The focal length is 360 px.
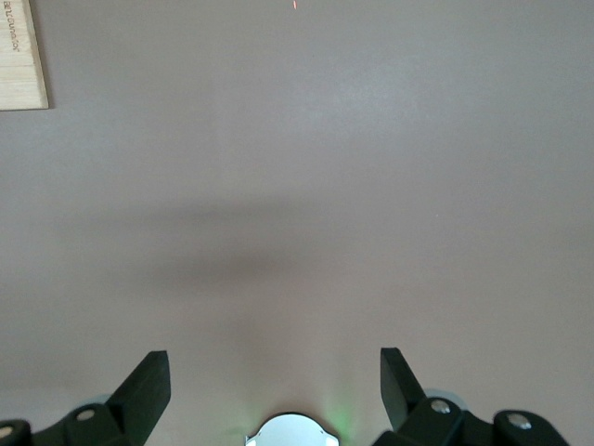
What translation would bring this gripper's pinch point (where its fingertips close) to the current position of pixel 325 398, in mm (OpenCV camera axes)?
(62, 284, 544)

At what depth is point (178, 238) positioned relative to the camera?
63.8 cm

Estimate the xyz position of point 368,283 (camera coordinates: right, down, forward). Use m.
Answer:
(0.124, 0.107, 0.651)

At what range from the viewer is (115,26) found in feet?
1.84

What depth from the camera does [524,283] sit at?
64.4cm

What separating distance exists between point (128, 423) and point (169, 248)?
55.7 cm

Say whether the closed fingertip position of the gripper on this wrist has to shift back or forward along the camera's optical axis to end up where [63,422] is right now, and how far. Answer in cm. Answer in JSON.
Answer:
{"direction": "back", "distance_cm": 6.2}

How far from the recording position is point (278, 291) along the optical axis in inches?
25.88

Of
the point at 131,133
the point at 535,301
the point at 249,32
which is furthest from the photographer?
the point at 535,301

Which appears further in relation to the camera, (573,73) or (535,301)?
(535,301)

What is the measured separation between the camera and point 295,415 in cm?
71.6

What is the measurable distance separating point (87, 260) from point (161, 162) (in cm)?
23.4

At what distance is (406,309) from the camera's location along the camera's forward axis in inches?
26.00

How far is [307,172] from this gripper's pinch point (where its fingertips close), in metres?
0.47

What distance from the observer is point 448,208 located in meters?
0.62

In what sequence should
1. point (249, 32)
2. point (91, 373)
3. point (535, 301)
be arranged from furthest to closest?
point (91, 373), point (535, 301), point (249, 32)

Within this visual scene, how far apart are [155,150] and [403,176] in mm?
420

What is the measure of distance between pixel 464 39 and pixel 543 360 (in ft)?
1.96

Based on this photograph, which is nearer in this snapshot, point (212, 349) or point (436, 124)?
point (436, 124)

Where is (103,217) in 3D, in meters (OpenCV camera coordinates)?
(-0.347, -0.012, 0.633)

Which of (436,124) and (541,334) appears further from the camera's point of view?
(541,334)

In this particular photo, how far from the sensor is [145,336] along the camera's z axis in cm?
68.5

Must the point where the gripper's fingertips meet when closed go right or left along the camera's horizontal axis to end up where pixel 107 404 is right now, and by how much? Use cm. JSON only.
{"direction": "left", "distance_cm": 5.1}

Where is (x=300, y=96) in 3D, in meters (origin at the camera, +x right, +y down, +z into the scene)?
(0.002, -0.207, 0.579)

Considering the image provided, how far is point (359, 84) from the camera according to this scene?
1.879ft

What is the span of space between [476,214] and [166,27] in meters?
0.59

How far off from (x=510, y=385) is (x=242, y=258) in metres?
0.57
